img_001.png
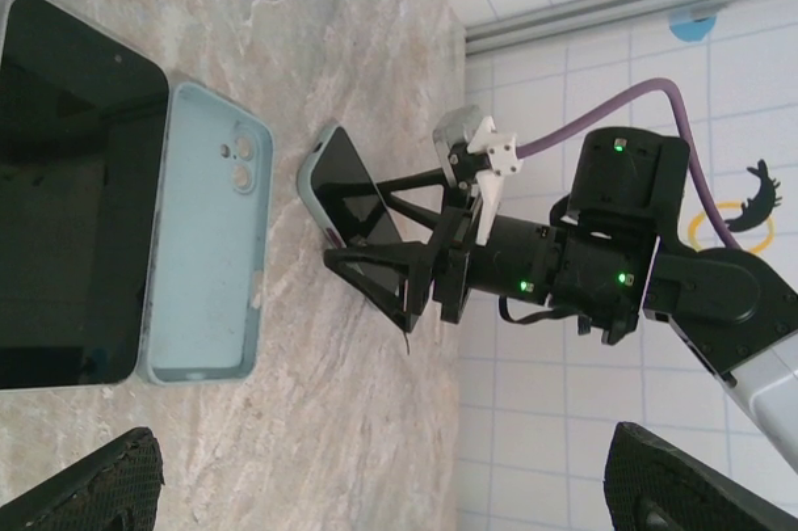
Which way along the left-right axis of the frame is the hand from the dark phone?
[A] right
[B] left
A

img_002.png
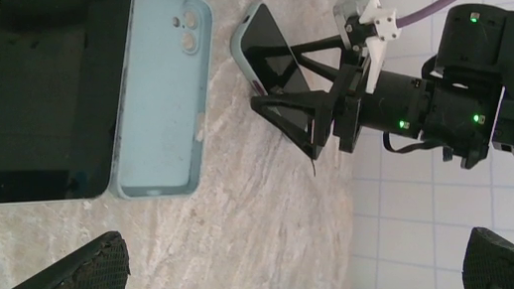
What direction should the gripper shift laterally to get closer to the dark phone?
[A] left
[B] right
A

